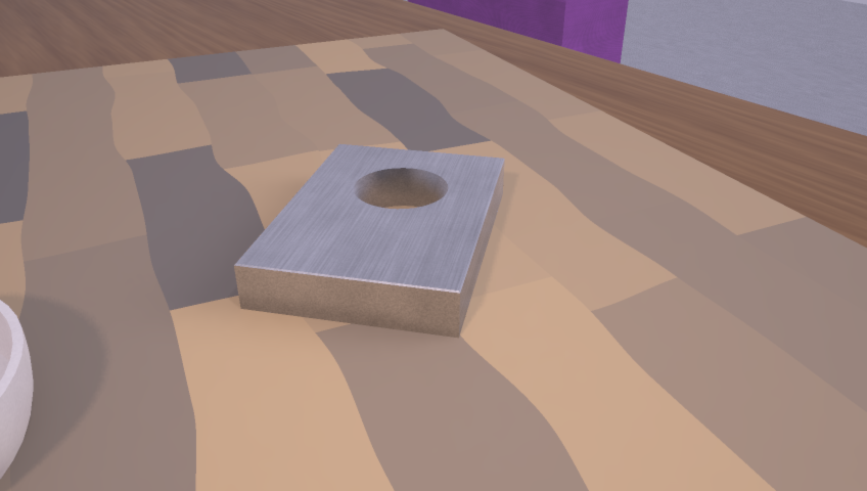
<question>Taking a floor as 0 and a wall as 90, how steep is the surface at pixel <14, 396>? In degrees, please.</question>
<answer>88 deg</answer>
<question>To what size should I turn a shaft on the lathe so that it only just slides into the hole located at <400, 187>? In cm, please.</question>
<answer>3.8 cm</answer>
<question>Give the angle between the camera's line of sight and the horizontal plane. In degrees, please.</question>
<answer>30 deg</answer>
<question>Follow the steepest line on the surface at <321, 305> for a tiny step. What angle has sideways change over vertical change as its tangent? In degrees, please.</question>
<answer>0 deg</answer>
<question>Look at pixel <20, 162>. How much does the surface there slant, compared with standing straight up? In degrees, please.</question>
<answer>90 deg</answer>
